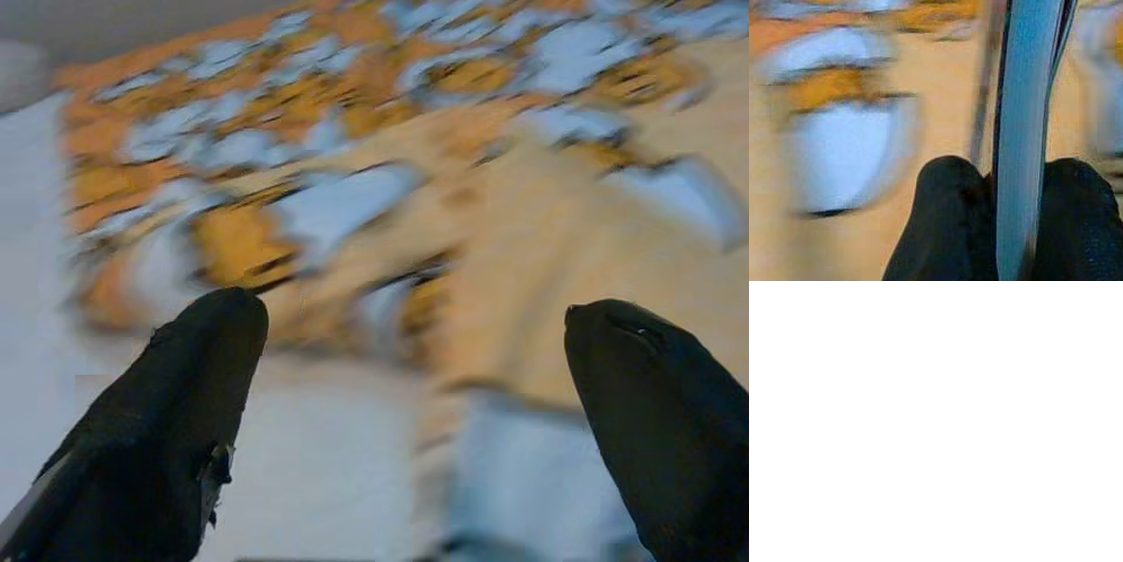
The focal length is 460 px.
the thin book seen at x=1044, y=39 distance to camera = 6.5 centimeters
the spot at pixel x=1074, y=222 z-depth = 6.6 centimeters
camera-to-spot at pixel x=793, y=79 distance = 43.0 centimeters
